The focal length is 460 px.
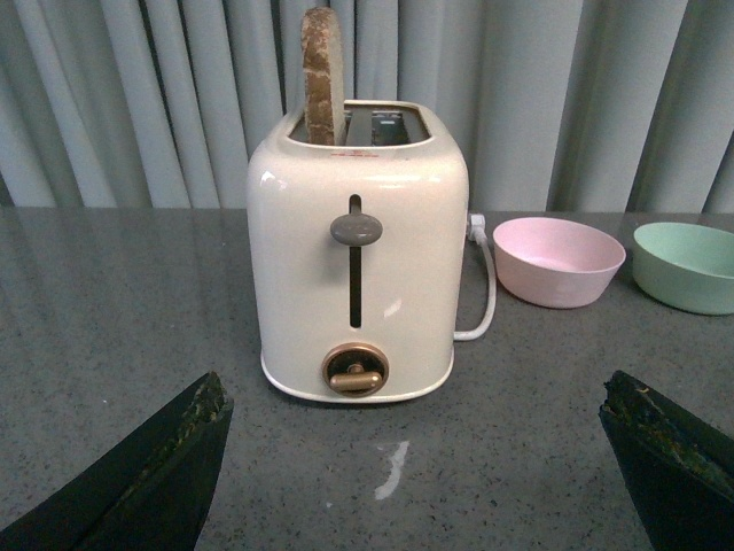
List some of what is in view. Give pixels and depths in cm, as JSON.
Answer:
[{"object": "cream two-slot toaster", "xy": [358, 277], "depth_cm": 24.2}]

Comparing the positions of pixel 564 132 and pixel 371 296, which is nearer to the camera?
pixel 371 296

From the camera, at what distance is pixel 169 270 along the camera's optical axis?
470 millimetres

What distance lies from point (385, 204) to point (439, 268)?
49 millimetres

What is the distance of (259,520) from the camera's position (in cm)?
23.2

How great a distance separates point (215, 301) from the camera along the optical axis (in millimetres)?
416

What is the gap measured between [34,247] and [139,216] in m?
0.124

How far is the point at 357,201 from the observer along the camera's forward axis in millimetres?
223

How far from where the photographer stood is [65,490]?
66 mm

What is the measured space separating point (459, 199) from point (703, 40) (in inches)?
19.27

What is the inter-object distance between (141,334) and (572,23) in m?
0.538

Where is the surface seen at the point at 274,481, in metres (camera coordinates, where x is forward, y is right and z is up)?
(0.252, -0.051, -0.110)

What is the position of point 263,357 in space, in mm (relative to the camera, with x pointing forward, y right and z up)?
(302, -68, -50)

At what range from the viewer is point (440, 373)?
0.295 meters

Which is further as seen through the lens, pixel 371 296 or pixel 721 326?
pixel 721 326

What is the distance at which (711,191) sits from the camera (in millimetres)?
617

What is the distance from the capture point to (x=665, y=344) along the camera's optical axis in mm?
366

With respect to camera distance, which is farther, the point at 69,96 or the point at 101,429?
the point at 69,96
